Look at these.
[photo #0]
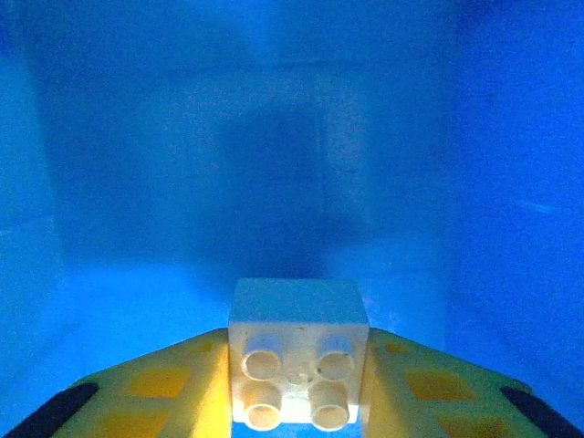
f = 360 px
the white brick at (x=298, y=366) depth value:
8.4 centimeters
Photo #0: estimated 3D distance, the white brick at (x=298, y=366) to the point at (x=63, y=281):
8.0 centimeters
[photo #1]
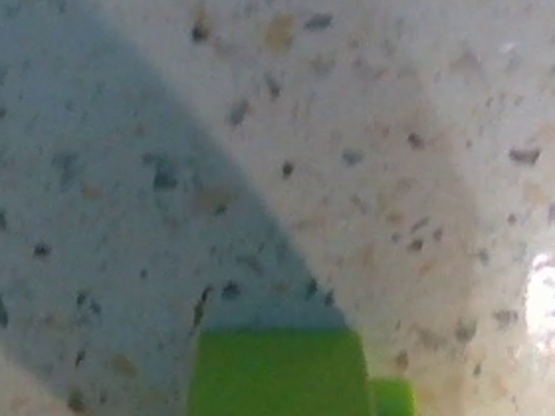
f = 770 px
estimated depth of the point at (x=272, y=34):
8.0 centimeters
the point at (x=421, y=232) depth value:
8.7 centimeters
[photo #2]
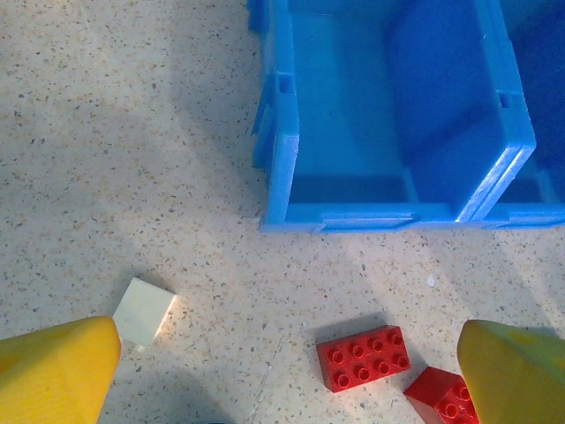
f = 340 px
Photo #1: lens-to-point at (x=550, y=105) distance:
8.2 centimeters
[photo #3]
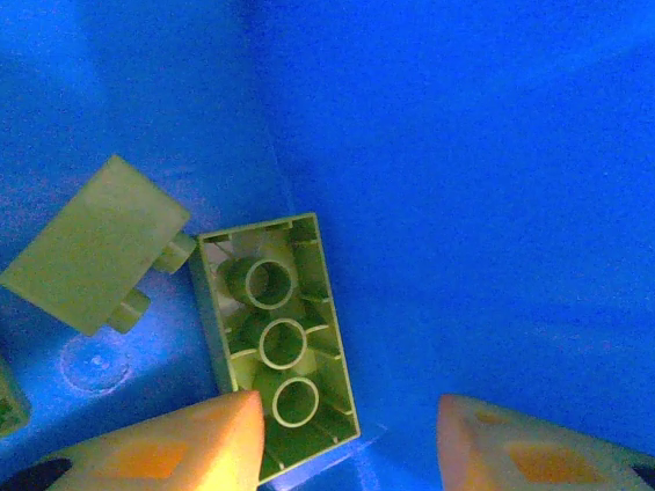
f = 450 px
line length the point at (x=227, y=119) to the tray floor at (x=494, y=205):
8.4 centimeters
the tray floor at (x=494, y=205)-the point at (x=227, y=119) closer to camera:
the tray floor at (x=494, y=205)
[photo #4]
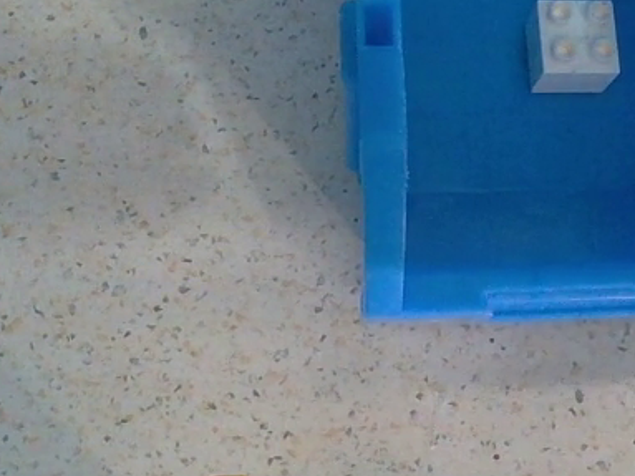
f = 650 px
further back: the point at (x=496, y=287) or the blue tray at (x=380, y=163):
the point at (x=496, y=287)
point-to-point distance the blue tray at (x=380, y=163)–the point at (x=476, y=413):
13.3 centimeters
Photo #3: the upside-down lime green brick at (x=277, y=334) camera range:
12.1 centimeters
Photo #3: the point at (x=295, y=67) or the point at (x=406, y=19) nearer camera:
the point at (x=406, y=19)
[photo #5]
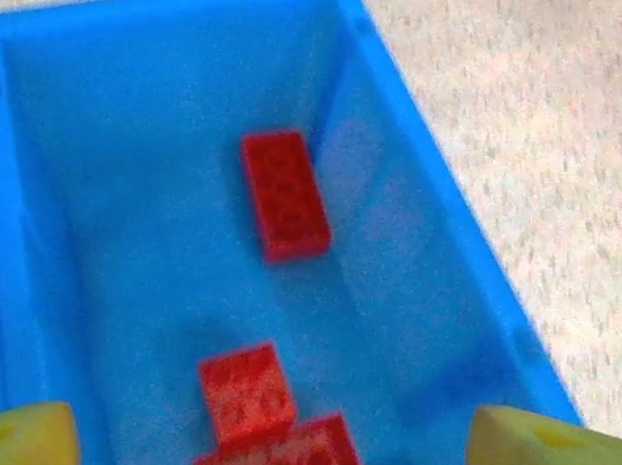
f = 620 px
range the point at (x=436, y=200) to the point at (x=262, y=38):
11.0 centimeters
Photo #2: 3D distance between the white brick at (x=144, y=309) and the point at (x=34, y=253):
8.9 centimeters
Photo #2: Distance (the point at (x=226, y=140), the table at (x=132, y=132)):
7.5 centimeters
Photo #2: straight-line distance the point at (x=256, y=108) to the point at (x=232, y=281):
15.1 centimeters
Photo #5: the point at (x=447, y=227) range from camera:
20.8 centimeters
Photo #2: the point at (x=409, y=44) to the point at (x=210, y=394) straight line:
33.2 centimeters
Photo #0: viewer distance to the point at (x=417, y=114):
10.9 centimeters
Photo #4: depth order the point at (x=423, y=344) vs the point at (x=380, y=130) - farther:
the point at (x=423, y=344)
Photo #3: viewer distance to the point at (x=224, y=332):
11.0 centimeters
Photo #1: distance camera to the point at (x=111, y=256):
8.9 centimeters
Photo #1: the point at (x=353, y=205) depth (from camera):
8.6 centimeters
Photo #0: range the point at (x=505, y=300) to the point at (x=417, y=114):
5.9 centimeters
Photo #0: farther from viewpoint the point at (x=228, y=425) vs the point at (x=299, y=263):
the point at (x=299, y=263)
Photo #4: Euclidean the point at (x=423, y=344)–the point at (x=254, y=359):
6.6 centimeters
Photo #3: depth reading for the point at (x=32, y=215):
10.8 centimeters
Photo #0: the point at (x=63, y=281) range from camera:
11.1 centimeters
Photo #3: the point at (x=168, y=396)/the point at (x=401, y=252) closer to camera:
the point at (x=401, y=252)
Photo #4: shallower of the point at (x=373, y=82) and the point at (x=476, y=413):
the point at (x=373, y=82)
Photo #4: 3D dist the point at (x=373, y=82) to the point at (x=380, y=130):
1.2 centimeters
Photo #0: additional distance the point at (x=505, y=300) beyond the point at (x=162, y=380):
2.0 centimeters
